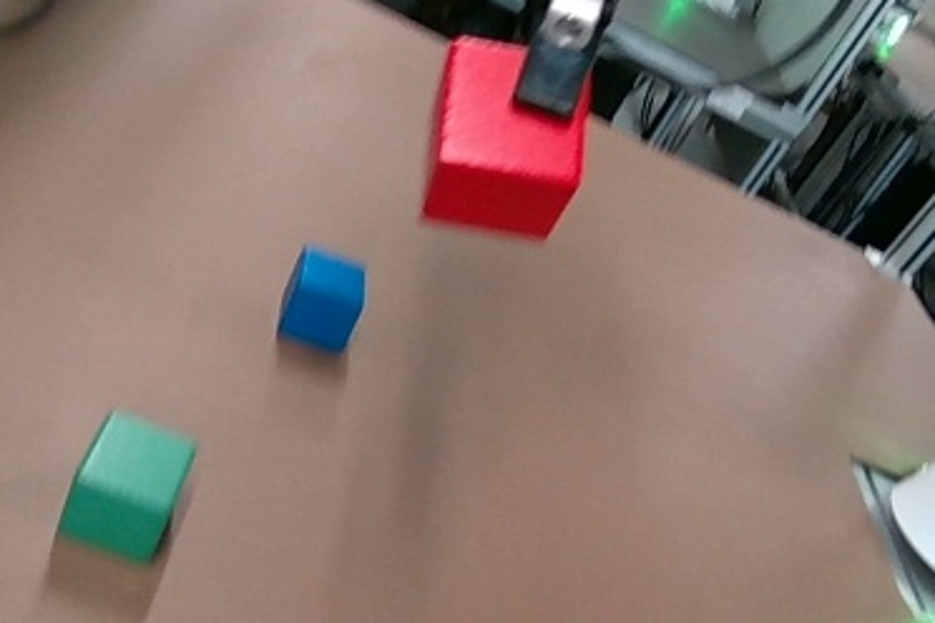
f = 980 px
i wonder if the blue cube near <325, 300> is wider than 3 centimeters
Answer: yes
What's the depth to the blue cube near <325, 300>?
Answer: 68.9 centimeters
